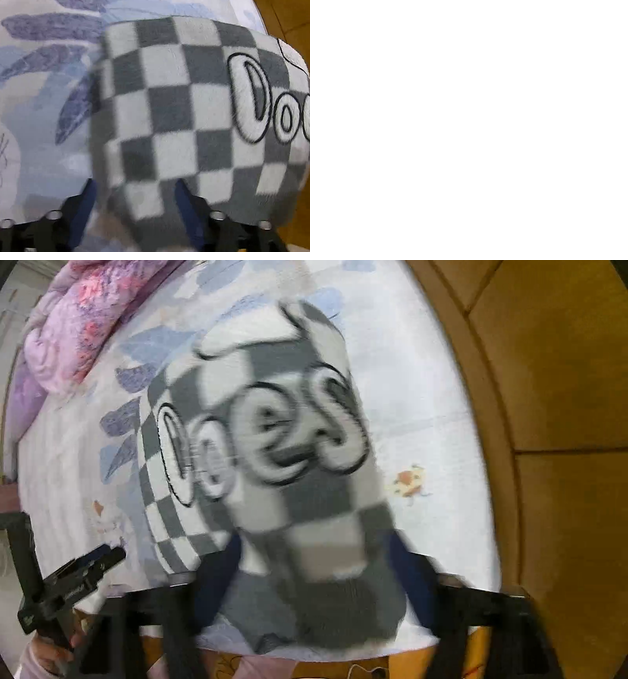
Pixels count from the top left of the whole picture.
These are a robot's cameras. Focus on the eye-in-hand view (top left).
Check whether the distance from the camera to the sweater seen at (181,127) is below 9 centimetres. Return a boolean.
false

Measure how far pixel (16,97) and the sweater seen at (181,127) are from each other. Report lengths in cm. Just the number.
22.5

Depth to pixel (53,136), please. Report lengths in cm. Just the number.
20.2

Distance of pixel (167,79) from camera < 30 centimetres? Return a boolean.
true

